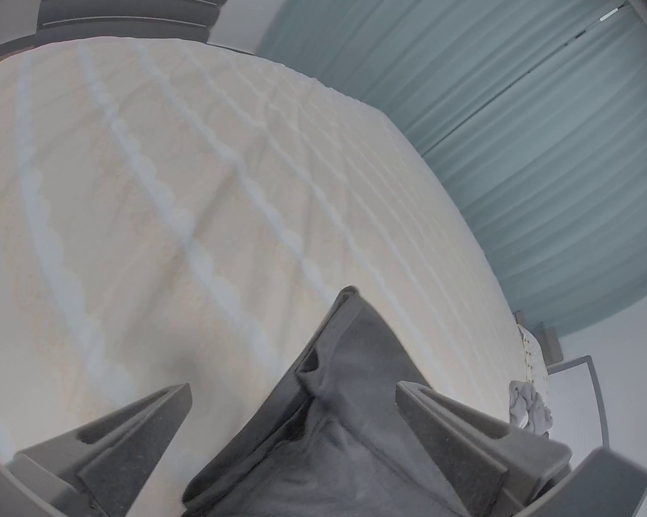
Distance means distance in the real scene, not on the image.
direct distance the spot at (145,347)–the spot at (237,465) ... 76 mm
closer: the spot at (202,395) or the spot at (144,113) ... The spot at (202,395)
farther from lens, the spot at (313,424) or the spot at (173,424) ... The spot at (313,424)
camera range to the spot at (237,465) ... 77 mm
the spot at (145,347) camera range ... 82 mm
